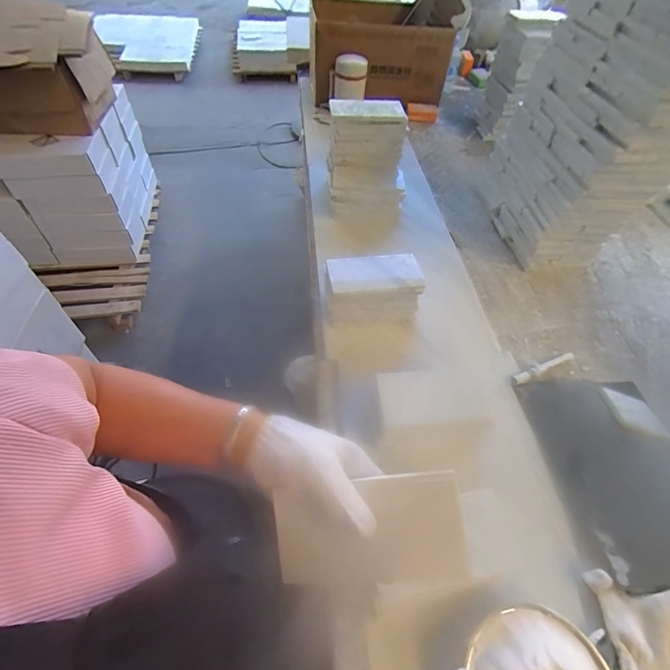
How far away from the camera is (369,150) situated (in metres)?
0.796

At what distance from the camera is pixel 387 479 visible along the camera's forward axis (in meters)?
0.298

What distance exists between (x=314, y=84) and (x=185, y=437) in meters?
1.246

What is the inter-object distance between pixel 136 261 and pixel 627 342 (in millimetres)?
1758

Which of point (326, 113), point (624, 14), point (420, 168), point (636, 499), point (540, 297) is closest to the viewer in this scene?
point (636, 499)

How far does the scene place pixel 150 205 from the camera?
1.808 m

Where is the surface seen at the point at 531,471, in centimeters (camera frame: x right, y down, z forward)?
(26.8, 18.7, 50.0)

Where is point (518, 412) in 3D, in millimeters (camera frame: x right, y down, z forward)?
(280, 118, 557)

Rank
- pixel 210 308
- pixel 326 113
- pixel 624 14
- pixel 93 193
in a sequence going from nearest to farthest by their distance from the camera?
pixel 624 14
pixel 326 113
pixel 93 193
pixel 210 308

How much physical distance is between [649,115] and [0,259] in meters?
1.356

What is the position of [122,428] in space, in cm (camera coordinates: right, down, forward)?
(-19.4, 8.5, 33.3)

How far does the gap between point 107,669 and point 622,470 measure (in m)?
0.590

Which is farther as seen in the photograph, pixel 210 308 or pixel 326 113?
pixel 210 308

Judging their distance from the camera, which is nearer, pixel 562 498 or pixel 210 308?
pixel 562 498

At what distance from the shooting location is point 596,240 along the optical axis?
729 millimetres

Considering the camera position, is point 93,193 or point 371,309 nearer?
point 371,309

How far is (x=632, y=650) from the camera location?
376mm

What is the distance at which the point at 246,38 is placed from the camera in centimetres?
215.3

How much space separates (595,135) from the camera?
59.8 centimetres

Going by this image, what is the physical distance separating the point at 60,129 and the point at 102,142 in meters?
0.150

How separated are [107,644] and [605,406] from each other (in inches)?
25.55

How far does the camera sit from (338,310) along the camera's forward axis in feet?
2.046

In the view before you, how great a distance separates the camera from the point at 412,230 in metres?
0.804
